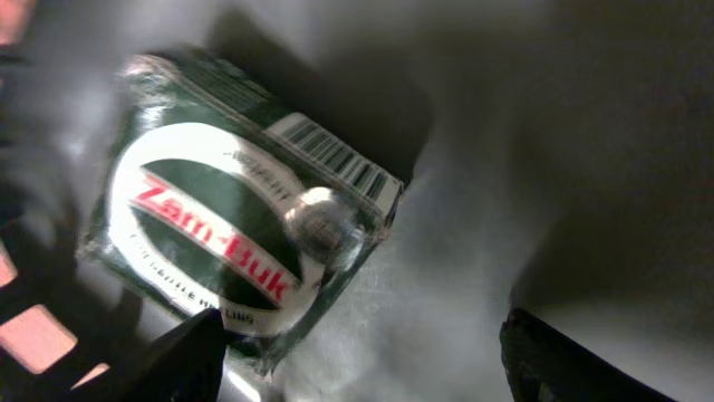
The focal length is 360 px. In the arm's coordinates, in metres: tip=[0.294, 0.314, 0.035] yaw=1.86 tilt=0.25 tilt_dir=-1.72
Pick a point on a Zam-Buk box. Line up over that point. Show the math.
Zam-Buk box: pixel (241, 241)
Spot straight below the gripper: (367, 296)
Error right in the picture ~ -0.023 m
Error up in the picture ~ 0.029 m
Picture right, in the arm's axes = (cos(yaw), sin(yaw)) = (cos(1.86), sin(1.86)) = (-0.285, 0.958)
Picture up, in the arm's axes = (-sin(yaw), cos(yaw)) = (-0.958, -0.285)
Move = error right * picture right + error up * picture up = -0.023 * (-0.285, 0.958) + 0.029 * (-0.958, -0.285) = (-0.021, -0.030) m
Goal = tip + move = (0.294, 0.314) + (-0.021, -0.030) = (0.273, 0.284) m
Distance to move = sqrt((-0.021)**2 + (-0.030)**2) = 0.037 m
Already lined up (within 0.02 m)? 0.037 >= 0.02, so no
